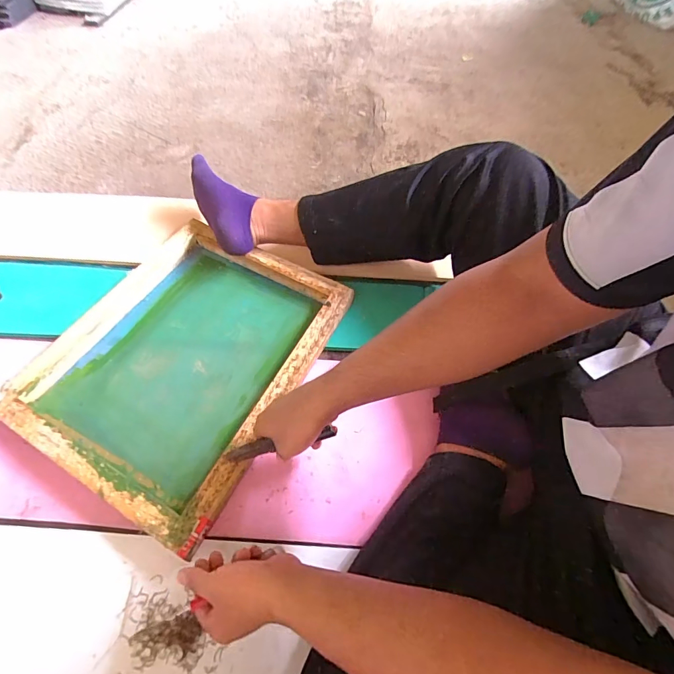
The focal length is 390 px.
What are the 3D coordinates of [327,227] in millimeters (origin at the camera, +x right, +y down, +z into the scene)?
(-19, -196, 681)

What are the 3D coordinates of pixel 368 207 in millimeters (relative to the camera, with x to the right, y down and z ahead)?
(50, -221, 655)

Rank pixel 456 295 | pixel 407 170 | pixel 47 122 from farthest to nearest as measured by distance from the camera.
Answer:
1. pixel 47 122
2. pixel 407 170
3. pixel 456 295

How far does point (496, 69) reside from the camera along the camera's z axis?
119.7 cm

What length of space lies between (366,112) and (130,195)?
2.088ft

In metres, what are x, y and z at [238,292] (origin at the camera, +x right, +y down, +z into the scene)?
(-0.185, -0.085, 0.712)

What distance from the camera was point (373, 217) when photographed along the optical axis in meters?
0.67

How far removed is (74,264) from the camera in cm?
71.0

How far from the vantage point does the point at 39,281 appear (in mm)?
673

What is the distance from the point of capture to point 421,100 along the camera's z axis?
3.549 ft

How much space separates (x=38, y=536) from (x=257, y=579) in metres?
0.32

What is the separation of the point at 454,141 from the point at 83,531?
1138 millimetres

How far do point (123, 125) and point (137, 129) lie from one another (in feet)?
0.15

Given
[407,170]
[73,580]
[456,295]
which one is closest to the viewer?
[456,295]

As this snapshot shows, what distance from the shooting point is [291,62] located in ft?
3.71

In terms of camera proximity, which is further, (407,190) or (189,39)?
(189,39)

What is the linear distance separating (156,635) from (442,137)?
3.748ft

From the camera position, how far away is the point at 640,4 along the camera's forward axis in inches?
49.68

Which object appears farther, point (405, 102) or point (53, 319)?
point (405, 102)

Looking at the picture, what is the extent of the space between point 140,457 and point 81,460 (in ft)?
0.24

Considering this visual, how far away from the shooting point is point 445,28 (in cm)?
125.6

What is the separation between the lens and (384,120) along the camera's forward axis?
102.8cm
